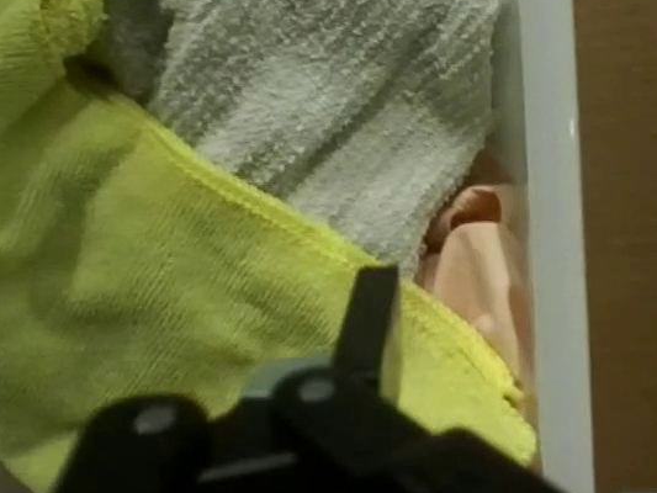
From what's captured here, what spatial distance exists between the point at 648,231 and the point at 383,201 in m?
0.101

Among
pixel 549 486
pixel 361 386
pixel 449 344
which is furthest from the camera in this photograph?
pixel 449 344

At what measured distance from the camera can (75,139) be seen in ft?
0.914

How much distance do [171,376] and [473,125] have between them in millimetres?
122

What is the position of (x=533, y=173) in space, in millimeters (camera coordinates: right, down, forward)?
(52, -19, 226)

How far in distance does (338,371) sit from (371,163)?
0.163m

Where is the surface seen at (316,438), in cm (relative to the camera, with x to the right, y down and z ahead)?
(-0.1, 2.2, 10.9)

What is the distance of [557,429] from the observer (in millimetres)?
236

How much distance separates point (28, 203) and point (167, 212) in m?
0.043

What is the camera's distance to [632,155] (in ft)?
1.005

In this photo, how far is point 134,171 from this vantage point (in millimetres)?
274

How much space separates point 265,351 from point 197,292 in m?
0.028

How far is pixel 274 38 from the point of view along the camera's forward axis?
0.867 feet

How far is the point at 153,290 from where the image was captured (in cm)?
28.1

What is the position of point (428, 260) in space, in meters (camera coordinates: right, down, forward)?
(0.032, 0.005, 0.292)

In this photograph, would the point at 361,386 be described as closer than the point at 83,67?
Yes

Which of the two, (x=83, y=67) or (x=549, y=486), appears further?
(x=83, y=67)

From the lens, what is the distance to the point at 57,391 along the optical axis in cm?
30.5

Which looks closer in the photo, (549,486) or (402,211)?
(549,486)

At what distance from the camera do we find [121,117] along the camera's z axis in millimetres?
276

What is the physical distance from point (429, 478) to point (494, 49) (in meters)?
0.190

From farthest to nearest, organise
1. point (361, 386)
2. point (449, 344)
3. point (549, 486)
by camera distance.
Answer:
point (449, 344), point (361, 386), point (549, 486)

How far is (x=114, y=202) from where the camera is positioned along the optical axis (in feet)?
0.915
